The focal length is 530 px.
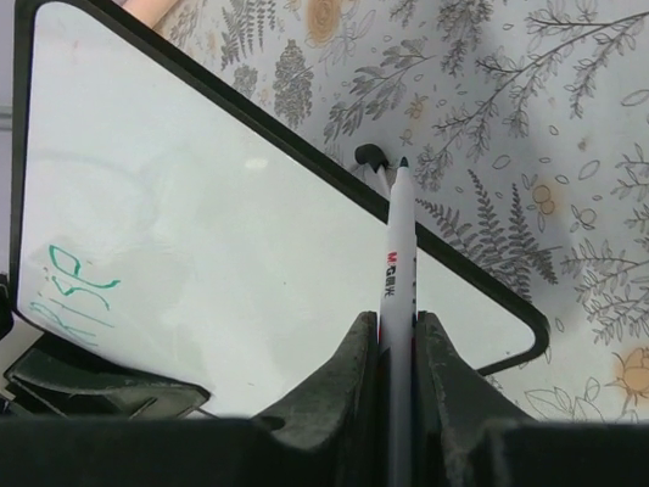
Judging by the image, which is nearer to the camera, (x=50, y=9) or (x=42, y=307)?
(x=50, y=9)

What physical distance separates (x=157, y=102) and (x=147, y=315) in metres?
0.167

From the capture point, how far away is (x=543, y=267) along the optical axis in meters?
0.221

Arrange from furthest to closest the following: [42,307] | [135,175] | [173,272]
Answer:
[42,307] > [173,272] > [135,175]

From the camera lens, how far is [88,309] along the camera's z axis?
1.120 feet

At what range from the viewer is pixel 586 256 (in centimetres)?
20.4

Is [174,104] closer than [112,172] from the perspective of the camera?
Yes

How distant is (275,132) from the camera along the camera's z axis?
6.80 inches

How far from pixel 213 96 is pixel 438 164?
13.9 cm

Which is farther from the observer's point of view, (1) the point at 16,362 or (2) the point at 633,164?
(1) the point at 16,362

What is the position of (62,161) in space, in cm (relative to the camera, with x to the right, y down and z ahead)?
(-10.5, -3.3, 23.1)

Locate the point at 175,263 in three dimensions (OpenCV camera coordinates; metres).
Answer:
(-0.069, 0.010, 0.261)

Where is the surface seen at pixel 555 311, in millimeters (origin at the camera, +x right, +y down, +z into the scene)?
(101, 29, 217)

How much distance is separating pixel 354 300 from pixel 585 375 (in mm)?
102

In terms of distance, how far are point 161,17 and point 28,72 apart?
462 mm

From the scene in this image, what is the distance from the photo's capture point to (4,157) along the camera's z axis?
2.892ft

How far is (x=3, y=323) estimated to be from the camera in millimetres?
391

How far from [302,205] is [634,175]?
125mm

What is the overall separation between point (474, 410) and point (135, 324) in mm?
289

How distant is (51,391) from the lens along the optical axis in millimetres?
377

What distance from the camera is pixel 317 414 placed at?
0.077 metres

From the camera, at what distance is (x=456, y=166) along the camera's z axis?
26.2cm

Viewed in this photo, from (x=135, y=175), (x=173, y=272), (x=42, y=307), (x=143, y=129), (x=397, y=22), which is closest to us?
(x=143, y=129)
